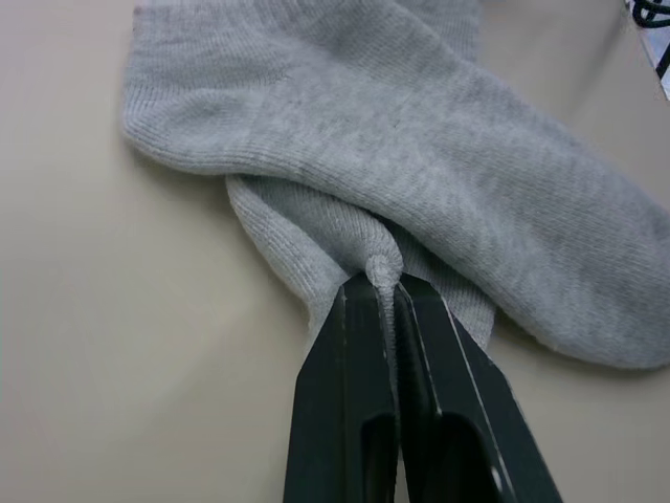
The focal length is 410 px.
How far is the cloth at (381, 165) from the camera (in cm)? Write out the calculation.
Actual size ≈ 13.9 cm
Opposite edges: (130, 139), (644, 193)
Apparent size = √((644 − 130)² + (193 − 139)²) = 517 px
Distance = focal length × actual size ÷ apparent size = 410 × 13.9 ÷ 517 = 11.0 cm
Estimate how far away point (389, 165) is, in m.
0.099
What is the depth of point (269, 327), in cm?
9.5
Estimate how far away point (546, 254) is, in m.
0.104
